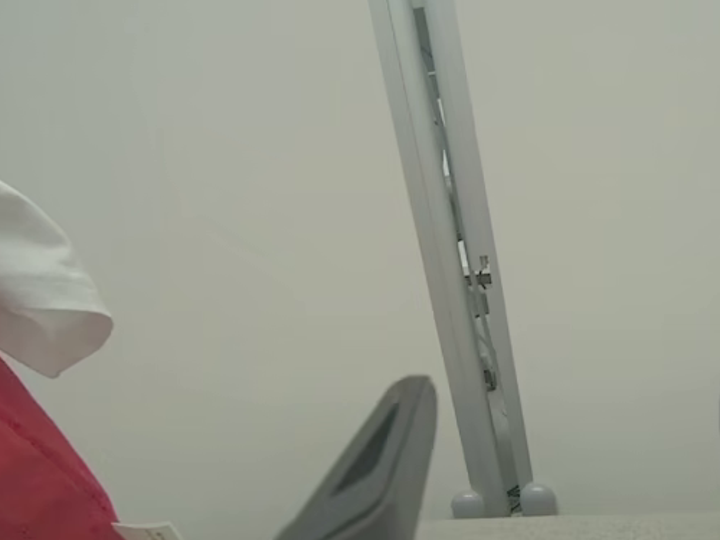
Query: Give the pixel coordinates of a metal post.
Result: [428, 159]
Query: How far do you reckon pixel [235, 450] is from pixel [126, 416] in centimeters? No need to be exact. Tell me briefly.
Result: The estimated distance from pixel [126, 416] to pixel [235, 450] is 14 centimetres.
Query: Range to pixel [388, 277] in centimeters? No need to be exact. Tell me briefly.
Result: Pixel [388, 277] is at a depth of 76 centimetres.
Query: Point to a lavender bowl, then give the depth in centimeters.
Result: This image doesn't seem to have a lavender bowl in it.
